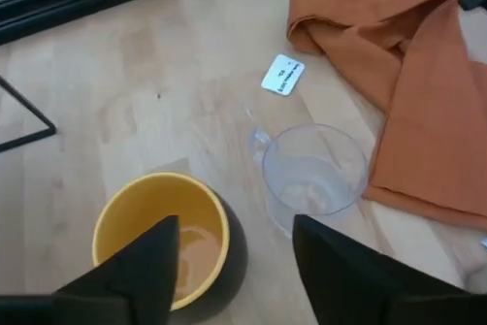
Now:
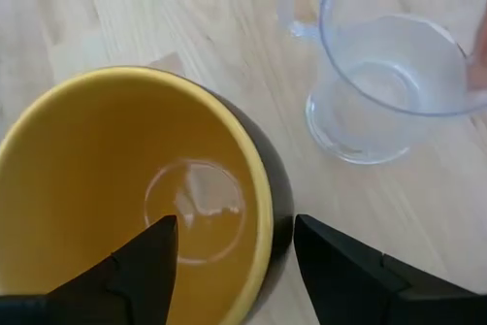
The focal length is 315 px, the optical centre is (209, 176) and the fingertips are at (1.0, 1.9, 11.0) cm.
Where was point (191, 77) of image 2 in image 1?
[196, 175]
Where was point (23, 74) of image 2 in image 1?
[80, 160]
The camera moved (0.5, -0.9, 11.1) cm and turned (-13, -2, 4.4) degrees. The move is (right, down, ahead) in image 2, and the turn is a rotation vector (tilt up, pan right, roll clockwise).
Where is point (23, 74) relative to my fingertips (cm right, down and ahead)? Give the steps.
Match in image 1: (80, 160)
Lens distortion: small
Without the rotation = (80, 160) rotated by (13, 2, -4.4) degrees = (85, 97)
Shift in x = 85 − 23 = 62 px
Pixels from centre = 85 − 209 = -124 px
Depth = (focal length × move right − pixels from centre × move ahead) ÷ shift = (315 × 0.5 − (-124) × 11.1) ÷ 62 = (157.5 − (-1376.4)) ÷ 62 = 1533.9 ÷ 62 = 24.7 cm
Right of the camera ≈ -14.7 cm
Down from the camera ≈ -8.2 cm
From the fingertips = (right, down, depth) − fingertips = (-14.7, -8.2, 24.7) − (1.0, 1.9, 11.0) = (-15.7, -10.1, 13.7) cm
If I closed now, would that point be between the fingertips? no
